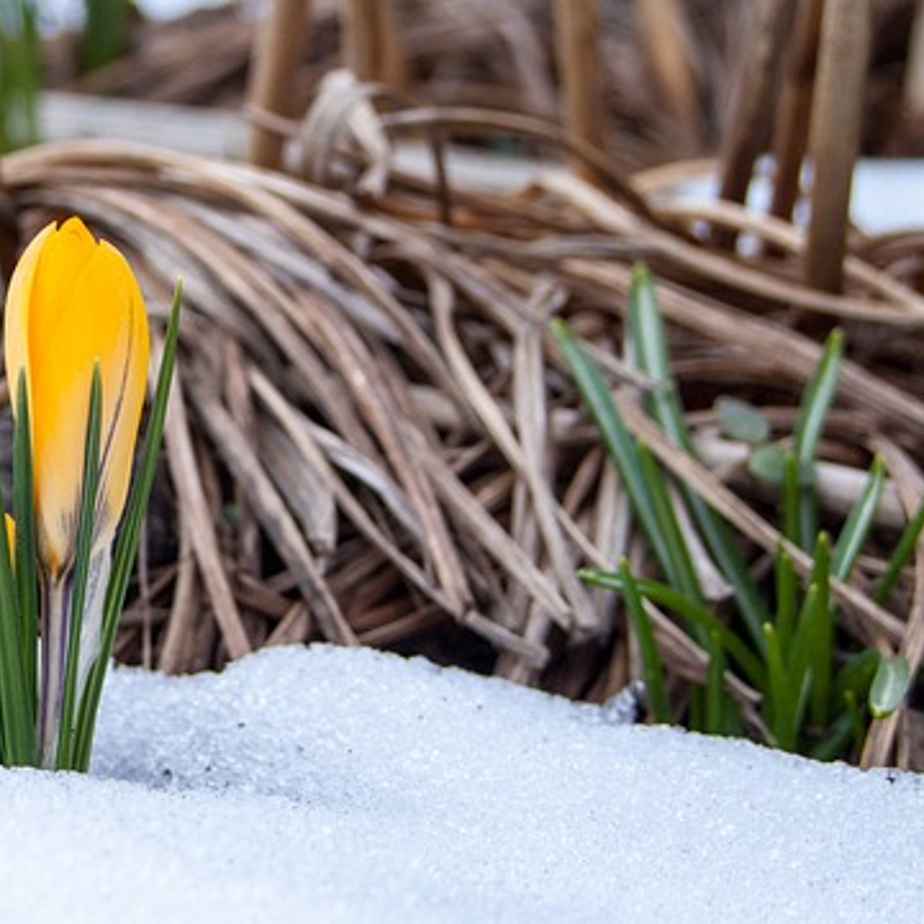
closest between the clump of green leaves near 773,607 and the green grass blade near 129,532:
green grass blade
the yellow crocus flower near 60,373 range from camera (centimetres):
38.8
front-most of point 370,460, the crocus stem near 68,658:
crocus stem near 68,658
